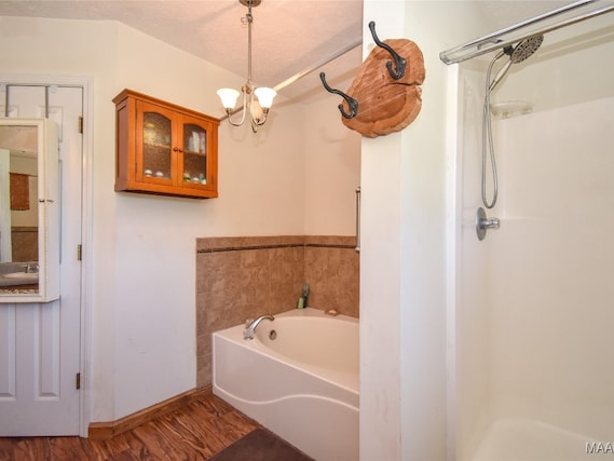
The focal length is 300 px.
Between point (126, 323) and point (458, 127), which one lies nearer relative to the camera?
point (458, 127)

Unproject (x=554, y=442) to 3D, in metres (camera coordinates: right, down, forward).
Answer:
(1.28, 1.10, 1.55)

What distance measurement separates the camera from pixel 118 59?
5.64 feet

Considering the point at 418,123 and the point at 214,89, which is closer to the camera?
the point at 418,123

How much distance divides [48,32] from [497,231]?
276 cm

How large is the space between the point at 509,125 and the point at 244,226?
1.88m

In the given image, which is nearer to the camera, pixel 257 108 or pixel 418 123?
pixel 418 123

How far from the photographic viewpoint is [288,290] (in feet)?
8.76

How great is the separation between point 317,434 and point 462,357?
853mm

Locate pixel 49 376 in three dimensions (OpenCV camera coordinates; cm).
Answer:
(-146, 82, 171)

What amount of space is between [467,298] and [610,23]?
149 centimetres

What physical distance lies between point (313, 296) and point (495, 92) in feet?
6.55

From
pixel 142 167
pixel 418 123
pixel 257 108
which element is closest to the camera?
pixel 418 123

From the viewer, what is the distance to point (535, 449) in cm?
151

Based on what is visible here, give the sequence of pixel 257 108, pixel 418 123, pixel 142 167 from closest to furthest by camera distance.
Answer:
pixel 418 123 → pixel 142 167 → pixel 257 108

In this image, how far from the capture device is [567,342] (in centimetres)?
160

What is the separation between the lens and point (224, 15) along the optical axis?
1651 millimetres

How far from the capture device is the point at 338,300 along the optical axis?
8.33 ft

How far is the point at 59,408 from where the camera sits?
171 cm

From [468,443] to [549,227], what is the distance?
46.5 inches

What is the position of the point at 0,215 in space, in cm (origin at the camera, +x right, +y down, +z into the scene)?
(-164, -8, 162)

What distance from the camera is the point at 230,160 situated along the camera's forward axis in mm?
2275

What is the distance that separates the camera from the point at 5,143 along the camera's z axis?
1612 mm
